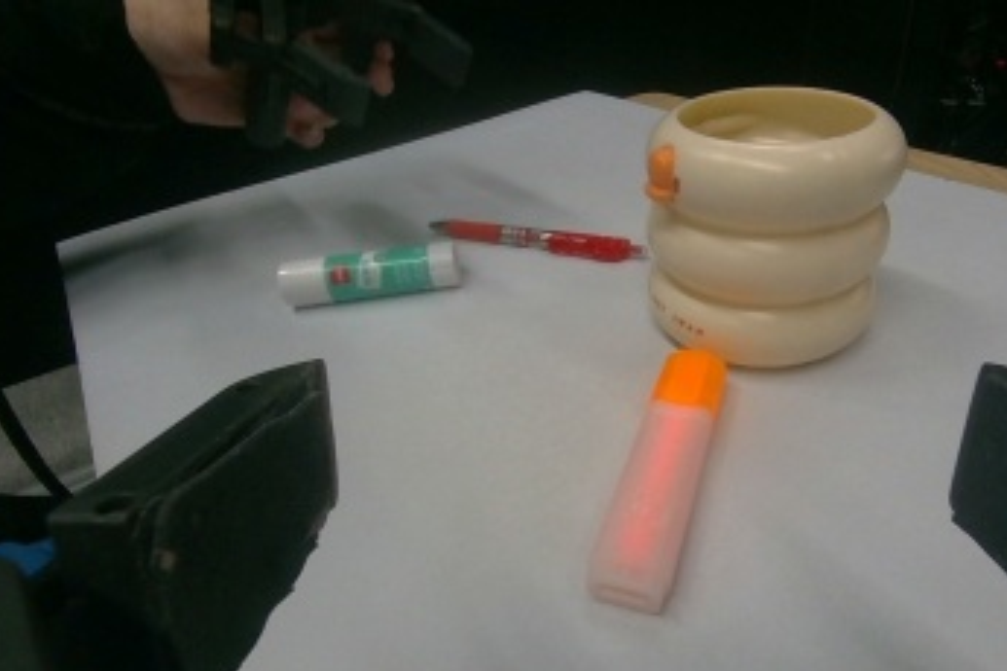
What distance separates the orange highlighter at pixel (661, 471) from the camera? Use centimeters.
21.6 cm

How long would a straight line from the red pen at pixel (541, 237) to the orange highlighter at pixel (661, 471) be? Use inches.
8.2 in

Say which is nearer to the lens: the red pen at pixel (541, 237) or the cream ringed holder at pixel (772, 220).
the cream ringed holder

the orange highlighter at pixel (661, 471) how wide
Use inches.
1.0 in

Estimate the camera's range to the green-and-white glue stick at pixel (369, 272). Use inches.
13.6 in

